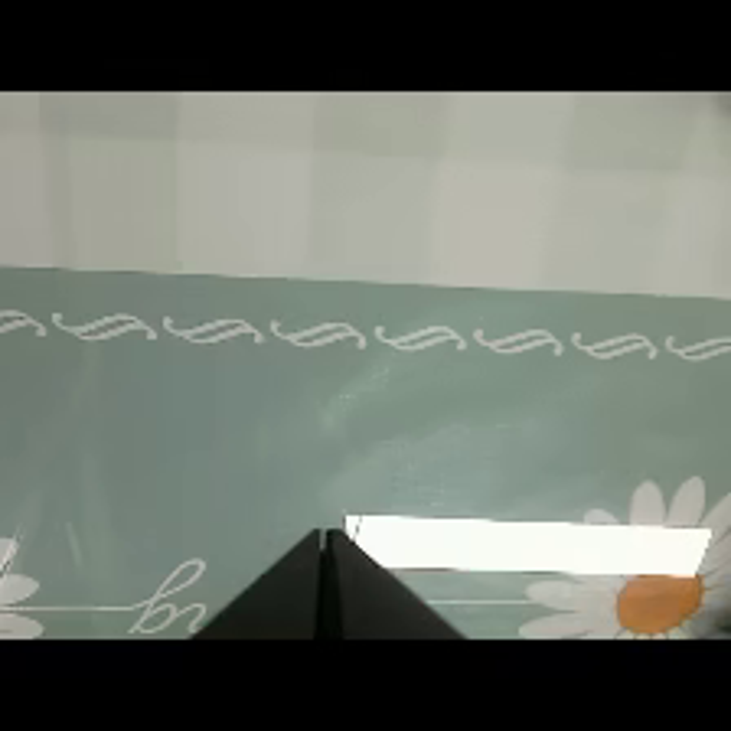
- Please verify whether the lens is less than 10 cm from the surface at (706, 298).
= No.
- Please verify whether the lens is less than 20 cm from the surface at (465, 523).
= No.
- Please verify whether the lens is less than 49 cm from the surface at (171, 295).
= Yes.
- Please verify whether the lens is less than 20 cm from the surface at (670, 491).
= No.
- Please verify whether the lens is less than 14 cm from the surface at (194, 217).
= No.
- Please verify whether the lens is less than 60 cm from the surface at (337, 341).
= Yes.
